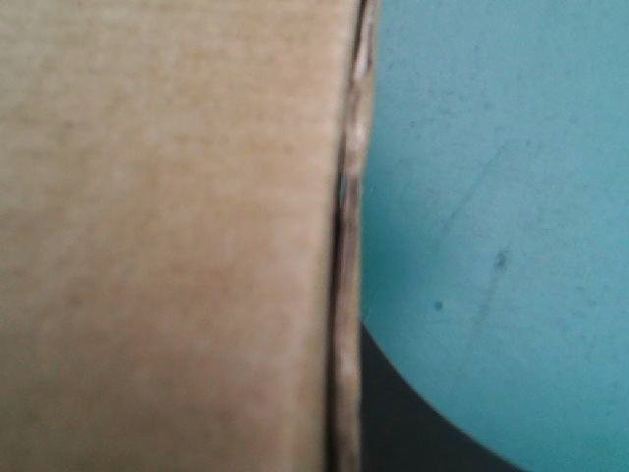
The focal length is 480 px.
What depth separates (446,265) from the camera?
0.242 metres

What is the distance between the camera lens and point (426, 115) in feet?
0.780

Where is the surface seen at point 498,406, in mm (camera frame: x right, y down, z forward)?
(92, 96, 243)

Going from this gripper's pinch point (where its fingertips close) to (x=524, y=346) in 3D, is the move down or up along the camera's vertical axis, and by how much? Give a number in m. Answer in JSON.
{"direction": "down", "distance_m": 0.033}

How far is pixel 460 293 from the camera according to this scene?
242mm

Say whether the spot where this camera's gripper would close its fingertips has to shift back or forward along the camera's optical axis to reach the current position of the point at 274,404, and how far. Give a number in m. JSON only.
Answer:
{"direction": "back", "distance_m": 0.073}

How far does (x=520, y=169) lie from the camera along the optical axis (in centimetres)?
23.5

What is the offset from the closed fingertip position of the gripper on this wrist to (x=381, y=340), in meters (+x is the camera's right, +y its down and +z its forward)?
(0.034, 0.033, 0.125)

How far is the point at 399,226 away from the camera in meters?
0.243

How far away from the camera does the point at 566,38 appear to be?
22.9 cm

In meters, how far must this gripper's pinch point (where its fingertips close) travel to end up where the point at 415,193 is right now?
0.135

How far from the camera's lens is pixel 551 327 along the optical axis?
0.781 ft

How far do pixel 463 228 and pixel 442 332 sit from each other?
0.053 m

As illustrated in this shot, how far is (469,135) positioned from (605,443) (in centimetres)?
16.5

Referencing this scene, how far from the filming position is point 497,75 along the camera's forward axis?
0.765 ft

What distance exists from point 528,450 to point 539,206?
0.121 meters

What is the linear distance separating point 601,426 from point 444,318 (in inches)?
3.59

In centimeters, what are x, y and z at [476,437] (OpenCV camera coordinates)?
(8.2, 11.2, 24.6)

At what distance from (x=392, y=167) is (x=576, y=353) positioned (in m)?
0.126

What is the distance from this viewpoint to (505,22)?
9.11 inches

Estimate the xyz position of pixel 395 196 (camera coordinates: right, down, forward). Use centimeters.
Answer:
(4.1, -0.8, 24.2)

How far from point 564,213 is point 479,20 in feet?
0.331
